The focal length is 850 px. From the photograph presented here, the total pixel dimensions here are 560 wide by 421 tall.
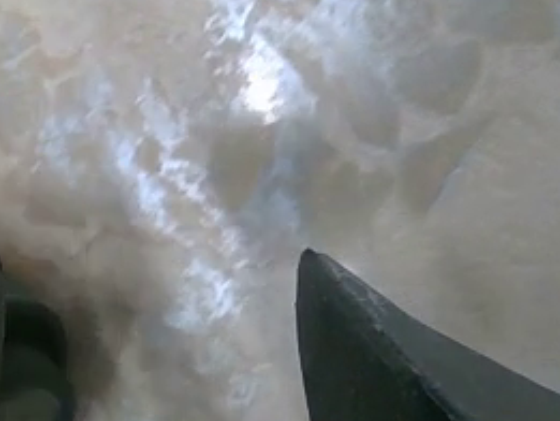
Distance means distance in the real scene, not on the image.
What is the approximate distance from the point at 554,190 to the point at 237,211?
0.067 m

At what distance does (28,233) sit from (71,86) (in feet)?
0.135

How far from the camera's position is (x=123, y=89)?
197 mm

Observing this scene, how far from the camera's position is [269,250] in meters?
0.196

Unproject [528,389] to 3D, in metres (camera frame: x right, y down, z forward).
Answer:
(0.025, 0.018, 0.093)

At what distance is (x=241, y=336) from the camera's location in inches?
8.00

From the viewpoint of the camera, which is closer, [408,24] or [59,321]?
[408,24]

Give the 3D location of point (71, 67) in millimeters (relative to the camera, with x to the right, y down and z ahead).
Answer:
(-51, -35, 200)

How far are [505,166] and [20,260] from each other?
122 mm

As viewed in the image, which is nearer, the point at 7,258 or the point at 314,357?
the point at 314,357

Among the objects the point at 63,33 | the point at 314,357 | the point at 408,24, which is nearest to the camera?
the point at 314,357

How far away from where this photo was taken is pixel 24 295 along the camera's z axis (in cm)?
20.7

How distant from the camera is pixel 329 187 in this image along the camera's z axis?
189 millimetres

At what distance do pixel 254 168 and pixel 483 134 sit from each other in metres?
0.049

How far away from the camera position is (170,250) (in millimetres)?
203

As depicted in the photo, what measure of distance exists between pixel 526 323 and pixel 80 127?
110 mm

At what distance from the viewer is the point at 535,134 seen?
0.572ft

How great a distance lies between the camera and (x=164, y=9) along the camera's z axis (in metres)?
0.190

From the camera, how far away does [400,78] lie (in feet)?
0.587

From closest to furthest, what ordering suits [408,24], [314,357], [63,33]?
1. [314,357]
2. [408,24]
3. [63,33]

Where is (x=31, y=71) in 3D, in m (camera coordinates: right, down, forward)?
(-0.062, -0.034, 0.203)
